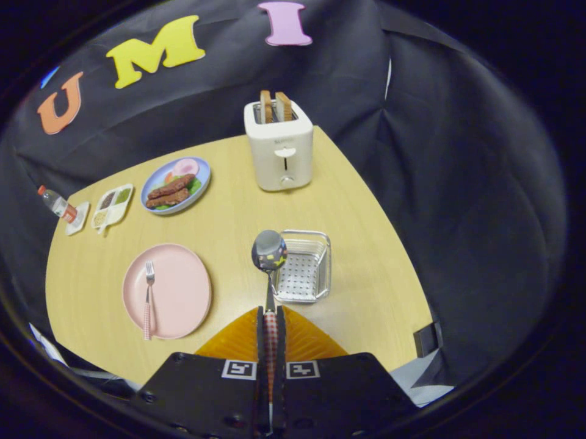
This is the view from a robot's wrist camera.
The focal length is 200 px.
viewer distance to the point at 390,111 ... 68 centimetres
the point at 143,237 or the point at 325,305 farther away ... the point at 143,237
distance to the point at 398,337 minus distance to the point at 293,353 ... 17 centimetres
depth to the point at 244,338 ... 9 centimetres
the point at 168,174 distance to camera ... 47 centimetres
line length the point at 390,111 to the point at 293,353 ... 98 centimetres
